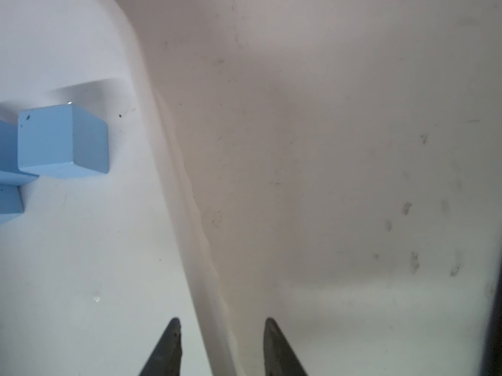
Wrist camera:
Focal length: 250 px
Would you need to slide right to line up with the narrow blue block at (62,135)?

No

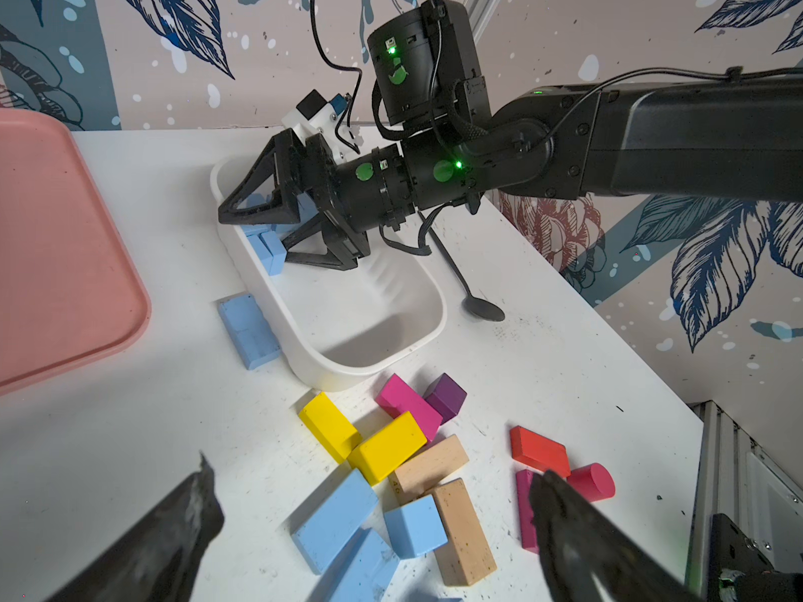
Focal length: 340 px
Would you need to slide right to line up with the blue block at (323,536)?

No

